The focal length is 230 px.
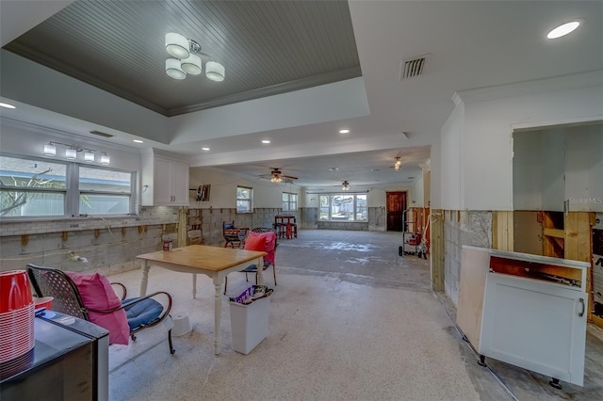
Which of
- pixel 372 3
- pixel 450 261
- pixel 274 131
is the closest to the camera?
pixel 372 3

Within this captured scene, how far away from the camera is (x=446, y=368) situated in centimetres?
185

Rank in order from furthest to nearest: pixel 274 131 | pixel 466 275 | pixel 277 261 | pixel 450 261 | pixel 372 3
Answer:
1. pixel 277 261
2. pixel 274 131
3. pixel 450 261
4. pixel 466 275
5. pixel 372 3

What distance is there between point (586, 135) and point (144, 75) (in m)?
5.40

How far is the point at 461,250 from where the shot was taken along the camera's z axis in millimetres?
2607

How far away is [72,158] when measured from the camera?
371 cm

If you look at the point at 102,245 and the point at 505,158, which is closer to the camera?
the point at 505,158

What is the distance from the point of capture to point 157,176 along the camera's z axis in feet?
15.8

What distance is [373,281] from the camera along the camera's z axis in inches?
154

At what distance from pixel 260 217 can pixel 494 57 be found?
8.08 meters

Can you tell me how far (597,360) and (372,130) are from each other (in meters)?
3.28

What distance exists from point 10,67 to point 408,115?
4586mm

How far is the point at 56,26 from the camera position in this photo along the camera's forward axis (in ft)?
7.54

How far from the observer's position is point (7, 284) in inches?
30.3

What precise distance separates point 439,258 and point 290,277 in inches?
95.8

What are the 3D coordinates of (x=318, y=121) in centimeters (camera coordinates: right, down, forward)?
(25, -111, 326)

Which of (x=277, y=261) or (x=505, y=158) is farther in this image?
(x=277, y=261)

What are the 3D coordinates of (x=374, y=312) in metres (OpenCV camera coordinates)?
(0.88, 1.36, 2.79)

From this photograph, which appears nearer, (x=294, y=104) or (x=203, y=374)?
(x=203, y=374)

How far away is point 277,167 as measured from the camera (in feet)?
21.4

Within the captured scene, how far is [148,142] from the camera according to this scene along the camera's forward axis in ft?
13.9

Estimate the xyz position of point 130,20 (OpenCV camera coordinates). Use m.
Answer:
(-1.64, -1.73, 2.22)

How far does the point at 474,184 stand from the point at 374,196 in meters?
9.73
